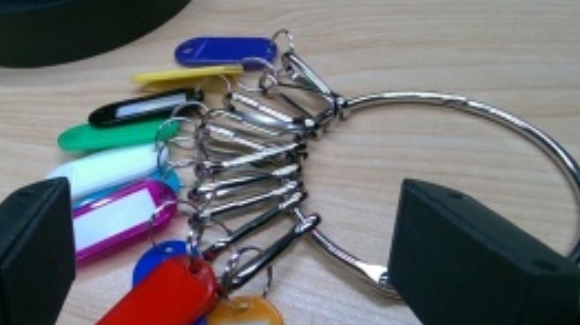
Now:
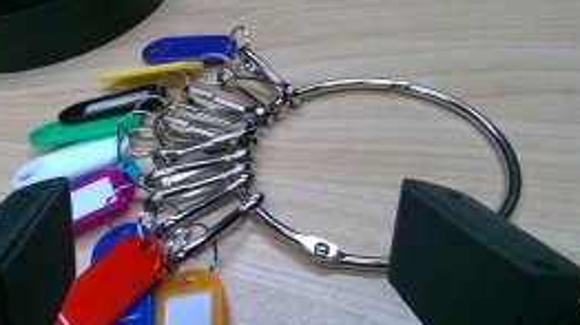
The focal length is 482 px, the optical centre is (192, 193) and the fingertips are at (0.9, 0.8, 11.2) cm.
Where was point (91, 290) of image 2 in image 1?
[136, 316]
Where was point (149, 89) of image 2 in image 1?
[186, 93]
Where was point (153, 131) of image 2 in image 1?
[195, 140]
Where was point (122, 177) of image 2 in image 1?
[164, 190]
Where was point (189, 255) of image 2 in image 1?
[244, 281]
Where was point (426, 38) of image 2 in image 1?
[478, 50]
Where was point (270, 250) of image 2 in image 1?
[327, 276]
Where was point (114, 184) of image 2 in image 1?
[154, 197]
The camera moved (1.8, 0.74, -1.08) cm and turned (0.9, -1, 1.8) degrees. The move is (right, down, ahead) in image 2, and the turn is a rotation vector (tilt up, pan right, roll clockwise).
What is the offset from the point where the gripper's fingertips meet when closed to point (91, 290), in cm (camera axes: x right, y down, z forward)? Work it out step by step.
Match in image 1: (136, 316)
Lens distortion: small
Corrected for the turn = (136, 316) rotated by (-0.9, 1, -1.8) degrees = (148, 325)
Disparity in x = 148 − 91 = 57 px
Pixels from centre = 148 − 192 = -44 px
Depth = (focal length × move right − pixels from centre × move ahead) / disparity = (482 × 1.8 − (-44) × (-1.08)) / 57 = (867.6 − 47.52) / 57 = 820.08 / 57 = 14.4 cm
Right of the camera = (x − centre x) × depth / focal length = (91 − 192) × 14.4 / 482 = -3.0 cm
Down from the camera = (y − centre y) × depth / focal length = (290 − 193) × 14.4 / 482 = 2.9 cm
From the fingertips = (right, down, depth) − fingertips = (-3.0, 2.9, 14.4) − (0.9, 0.8, 11.2) = (-3.9, 2.1, 3.2) cm
Between the fingers? no
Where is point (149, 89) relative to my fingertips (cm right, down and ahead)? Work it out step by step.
Match in image 1: (186, 93)
Lens distortion: small
Corrected for the turn = (186, 93) rotated by (-0.9, 1, -1.8) degrees = (191, 101)
Disparity in x = 191 − 149 = 42 px
Pixels from centre = 191 − 192 = -1 px
Depth = (focal length × move right − pixels from centre × move ahead) / disparity = (482 × 1.8 − (-1) × (-1.08)) / 42 = (867.6 − 1.08) / 42 = 866.52 / 42 = 20.6 cm
Right of the camera = (x − centre x) × depth / focal length = (149 − 192) × 20.6 / 482 = -1.8 cm
Down from the camera = (y − centre y) × depth / focal length = (89 − 193) × 20.6 / 482 = -4.4 cm
From the fingertips = (right, down, depth) − fingertips = (-1.8, -4.4, 20.6) − (0.9, 0.8, 11.2) = (-2.7, -5.2, 9.4) cm
Between the fingers? no
